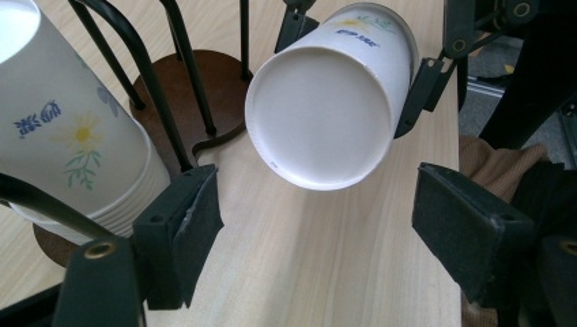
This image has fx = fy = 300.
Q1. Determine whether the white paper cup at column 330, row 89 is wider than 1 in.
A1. yes

